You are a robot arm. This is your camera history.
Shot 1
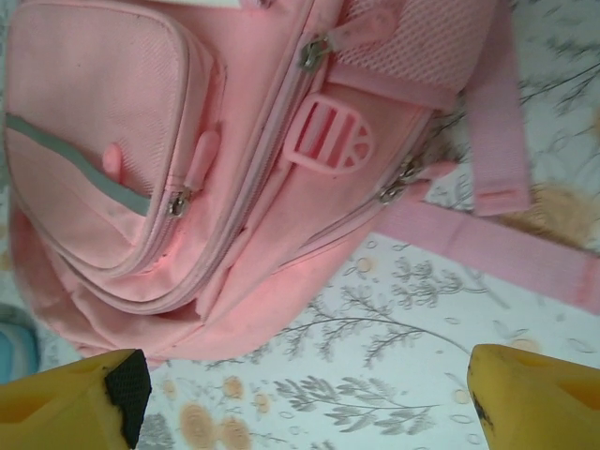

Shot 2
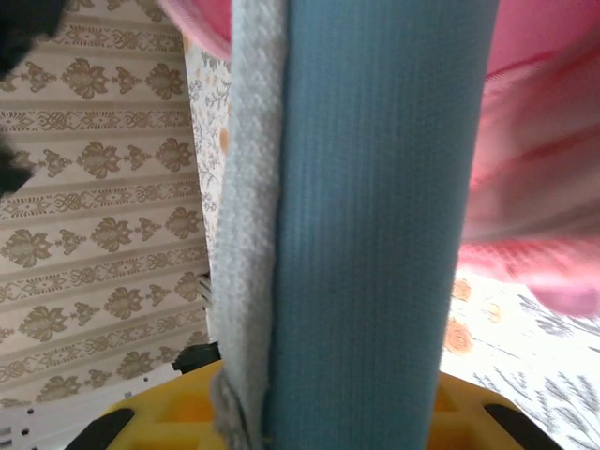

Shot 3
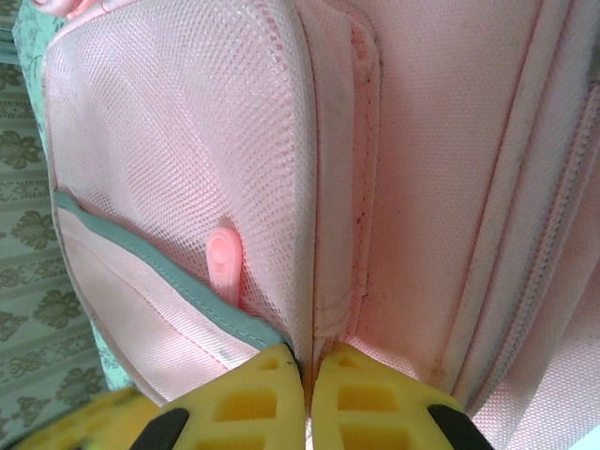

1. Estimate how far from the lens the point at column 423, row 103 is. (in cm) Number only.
8.8
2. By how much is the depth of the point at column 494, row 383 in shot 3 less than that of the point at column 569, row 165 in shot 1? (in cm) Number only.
8.6
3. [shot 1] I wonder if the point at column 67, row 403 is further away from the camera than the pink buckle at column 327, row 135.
no
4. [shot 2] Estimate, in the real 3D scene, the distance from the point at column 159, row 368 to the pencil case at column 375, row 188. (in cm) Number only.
46.4
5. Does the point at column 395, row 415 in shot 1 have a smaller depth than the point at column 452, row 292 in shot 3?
no
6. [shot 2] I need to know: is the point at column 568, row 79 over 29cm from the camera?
no
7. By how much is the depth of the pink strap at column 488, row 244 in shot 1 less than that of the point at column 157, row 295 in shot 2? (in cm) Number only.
56.7
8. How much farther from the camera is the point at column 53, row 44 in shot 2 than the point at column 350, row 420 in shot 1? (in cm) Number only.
37.2
